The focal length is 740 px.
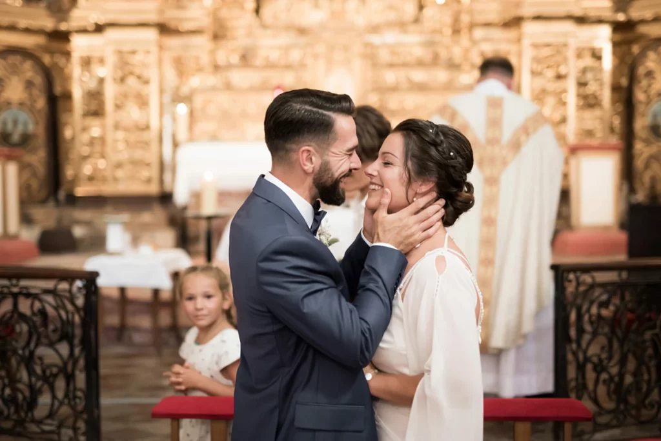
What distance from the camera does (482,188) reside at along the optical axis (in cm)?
468

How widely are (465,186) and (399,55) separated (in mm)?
8687

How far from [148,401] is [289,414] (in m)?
3.34

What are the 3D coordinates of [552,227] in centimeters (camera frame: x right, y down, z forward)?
(142, 4, 472)

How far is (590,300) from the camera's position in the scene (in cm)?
437

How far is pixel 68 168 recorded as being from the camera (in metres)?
11.1

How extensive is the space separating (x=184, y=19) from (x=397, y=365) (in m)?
9.59

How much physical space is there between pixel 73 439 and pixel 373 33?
814 centimetres

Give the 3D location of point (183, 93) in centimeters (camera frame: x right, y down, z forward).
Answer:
(-212, -184, 1066)

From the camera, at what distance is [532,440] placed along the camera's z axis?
14.1 feet

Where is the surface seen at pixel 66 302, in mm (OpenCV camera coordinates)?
(-2745, 850, 7688)

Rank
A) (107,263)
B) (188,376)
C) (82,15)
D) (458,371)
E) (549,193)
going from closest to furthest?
(458,371)
(188,376)
(549,193)
(107,263)
(82,15)

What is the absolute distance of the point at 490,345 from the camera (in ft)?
15.1

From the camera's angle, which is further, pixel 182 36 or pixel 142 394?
pixel 182 36

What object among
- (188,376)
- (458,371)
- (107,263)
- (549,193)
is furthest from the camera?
(107,263)

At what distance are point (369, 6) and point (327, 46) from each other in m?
1.06

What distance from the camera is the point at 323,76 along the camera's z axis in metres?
10.5

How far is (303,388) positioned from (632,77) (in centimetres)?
994

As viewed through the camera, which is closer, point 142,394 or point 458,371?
point 458,371

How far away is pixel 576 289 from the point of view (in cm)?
432

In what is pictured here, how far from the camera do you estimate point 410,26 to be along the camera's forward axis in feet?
35.9

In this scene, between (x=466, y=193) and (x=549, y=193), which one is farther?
(x=549, y=193)

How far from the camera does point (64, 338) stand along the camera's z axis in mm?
4211
